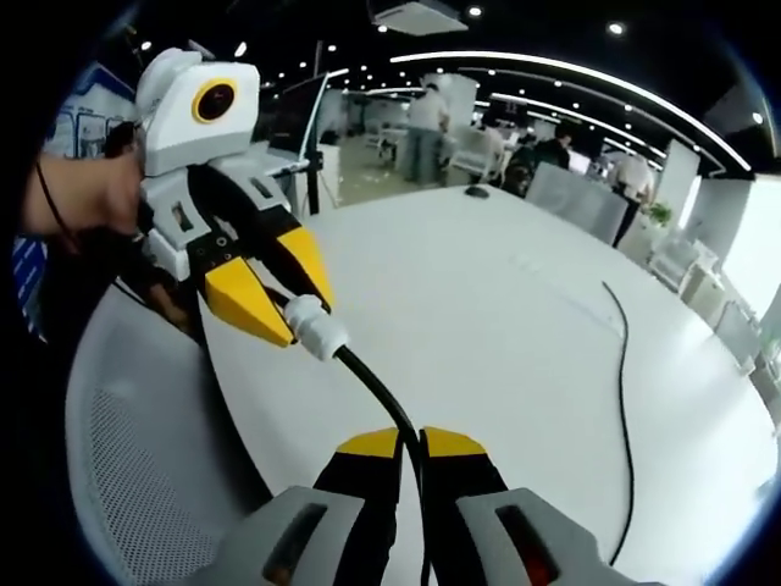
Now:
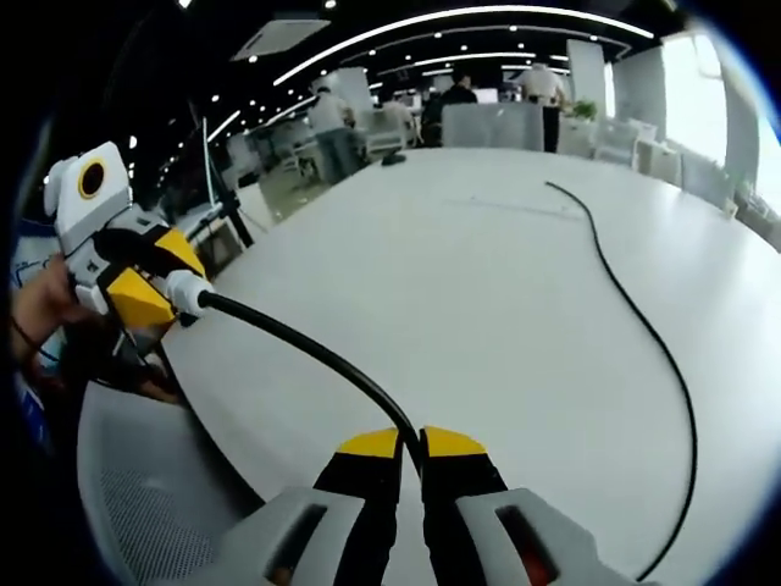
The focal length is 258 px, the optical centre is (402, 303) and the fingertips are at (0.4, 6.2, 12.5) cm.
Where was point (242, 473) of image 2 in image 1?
[250, 454]
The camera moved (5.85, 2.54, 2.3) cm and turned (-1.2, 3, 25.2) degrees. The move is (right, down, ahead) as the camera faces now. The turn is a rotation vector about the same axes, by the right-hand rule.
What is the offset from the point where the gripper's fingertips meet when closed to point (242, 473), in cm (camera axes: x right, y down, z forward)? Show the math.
In image 1: (250, 454)
Lens distortion: too large to triangulate
Estimated depth ≈ 18.3 cm
Right of the camera ≈ -16.3 cm
Down from the camera ≈ 17.3 cm
Offset = (right, down, depth) - fingertips = (-16.3, 17.3, 18.3) - (0.4, 6.2, 12.5) = (-16.7, 11.1, 5.8) cm
Between the fingers? no
